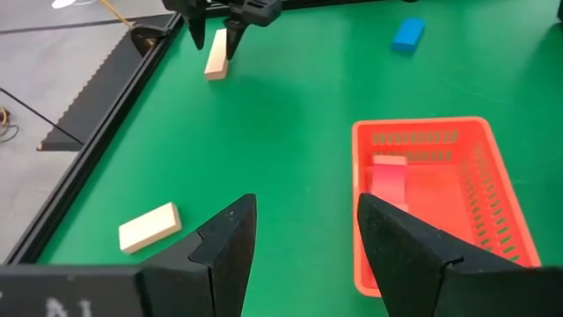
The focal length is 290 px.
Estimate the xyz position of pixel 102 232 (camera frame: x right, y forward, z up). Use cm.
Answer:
(-20.6, 32.0, -8.0)

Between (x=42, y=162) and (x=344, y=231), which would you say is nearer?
(x=344, y=231)

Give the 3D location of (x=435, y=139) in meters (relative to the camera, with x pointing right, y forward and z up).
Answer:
(0.140, 0.262, 0.020)

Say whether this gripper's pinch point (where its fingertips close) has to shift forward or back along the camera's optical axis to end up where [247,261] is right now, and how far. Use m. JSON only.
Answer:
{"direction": "back", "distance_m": 0.023}

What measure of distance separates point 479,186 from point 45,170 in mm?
2012

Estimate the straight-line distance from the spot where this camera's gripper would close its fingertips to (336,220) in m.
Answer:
0.174

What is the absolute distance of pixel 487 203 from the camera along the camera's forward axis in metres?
0.223

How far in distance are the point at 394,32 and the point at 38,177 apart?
191.7 centimetres

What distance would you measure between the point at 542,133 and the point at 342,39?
0.909ft

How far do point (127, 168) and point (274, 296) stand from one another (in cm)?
25.4

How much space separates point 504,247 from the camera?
0.199m

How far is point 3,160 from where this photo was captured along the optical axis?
5.590 ft

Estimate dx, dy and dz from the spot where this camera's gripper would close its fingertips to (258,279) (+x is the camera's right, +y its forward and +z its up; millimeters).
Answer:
(-33, 148, -88)

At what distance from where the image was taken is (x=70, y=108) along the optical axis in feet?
6.156

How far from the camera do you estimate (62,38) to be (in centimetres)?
265.8

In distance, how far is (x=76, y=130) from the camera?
1.737m

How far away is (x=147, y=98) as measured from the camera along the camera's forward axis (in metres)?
0.446

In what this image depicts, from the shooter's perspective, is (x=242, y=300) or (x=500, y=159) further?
(x=500, y=159)

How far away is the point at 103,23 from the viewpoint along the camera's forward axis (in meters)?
2.661

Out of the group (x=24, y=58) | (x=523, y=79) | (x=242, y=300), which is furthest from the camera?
(x=24, y=58)

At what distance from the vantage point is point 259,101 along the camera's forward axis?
39.2 cm

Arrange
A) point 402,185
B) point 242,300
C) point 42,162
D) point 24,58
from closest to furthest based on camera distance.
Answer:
point 242,300
point 402,185
point 42,162
point 24,58

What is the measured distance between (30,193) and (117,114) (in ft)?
5.120

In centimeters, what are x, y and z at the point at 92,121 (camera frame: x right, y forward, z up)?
(-118.4, 174.9, 24.9)

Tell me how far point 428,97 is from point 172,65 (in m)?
0.400

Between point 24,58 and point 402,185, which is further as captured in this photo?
point 24,58

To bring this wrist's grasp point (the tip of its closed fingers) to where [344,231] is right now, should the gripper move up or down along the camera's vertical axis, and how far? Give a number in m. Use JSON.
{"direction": "down", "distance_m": 0.046}
